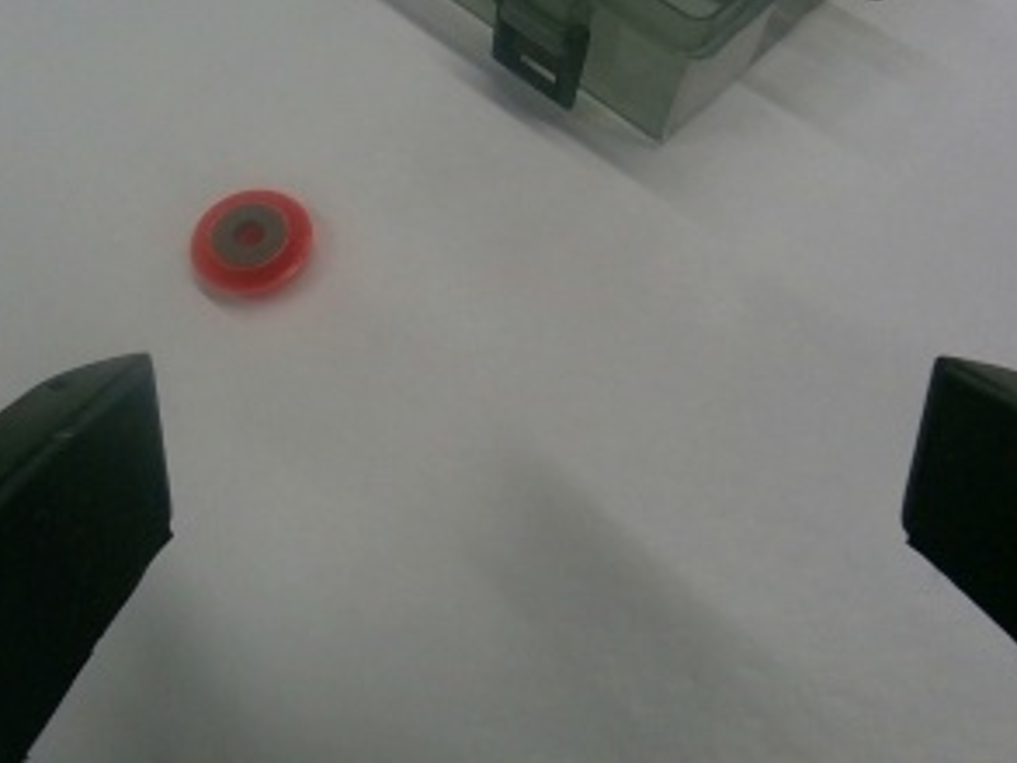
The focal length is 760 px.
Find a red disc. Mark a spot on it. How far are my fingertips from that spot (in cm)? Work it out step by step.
Where the fingertips would meet: at (519, 390), depth ≈ 11.2 cm
Red disc: at (255, 230), depth ≈ 18.2 cm
Ahead = object depth - fingertip depth = 18.2 - 11.2 = 7.0 cm
Right of the fingertips ≈ -5.8 cm
Down from the fingertips ≈ -3.4 cm
Straight-line distance = √(ahead² + right² + down²) = √(7.0² + (-5.8)² + (-3.4)²) = 9.7 cm
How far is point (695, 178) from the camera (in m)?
0.192
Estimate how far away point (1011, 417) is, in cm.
7.7
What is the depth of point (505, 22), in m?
0.190
